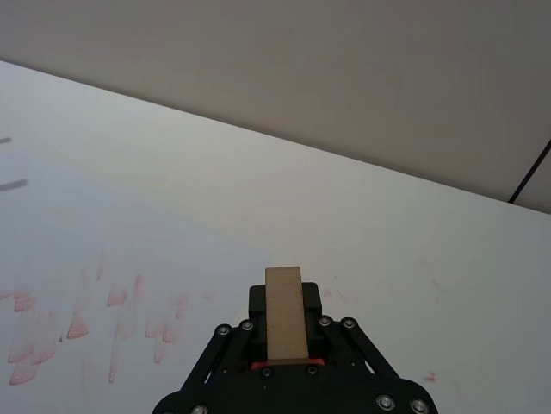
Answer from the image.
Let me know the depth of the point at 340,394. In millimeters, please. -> 99 mm
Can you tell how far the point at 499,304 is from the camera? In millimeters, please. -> 253 mm
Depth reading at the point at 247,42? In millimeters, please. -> 359 mm
